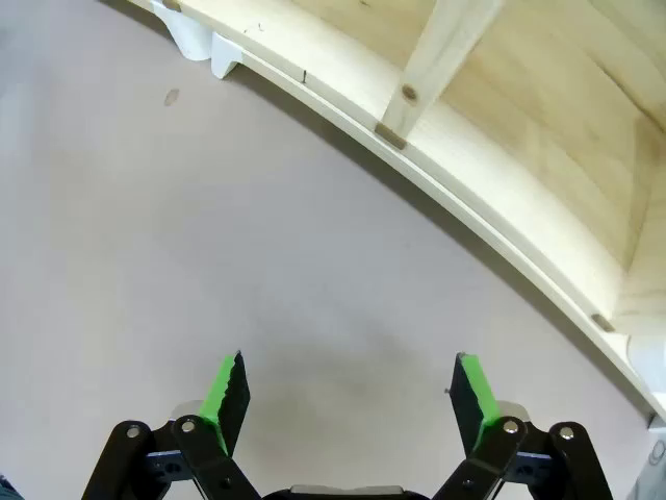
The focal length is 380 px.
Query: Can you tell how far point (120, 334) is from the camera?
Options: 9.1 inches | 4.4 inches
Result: 9.1 inches
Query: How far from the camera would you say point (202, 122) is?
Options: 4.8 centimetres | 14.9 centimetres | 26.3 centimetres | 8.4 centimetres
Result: 26.3 centimetres
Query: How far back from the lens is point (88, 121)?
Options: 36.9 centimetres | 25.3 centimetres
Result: 25.3 centimetres
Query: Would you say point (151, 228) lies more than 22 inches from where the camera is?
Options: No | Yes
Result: No
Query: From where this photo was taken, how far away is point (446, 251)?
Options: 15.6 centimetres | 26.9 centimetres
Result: 26.9 centimetres
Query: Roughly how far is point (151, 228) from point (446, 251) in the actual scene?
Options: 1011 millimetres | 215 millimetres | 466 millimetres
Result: 215 millimetres
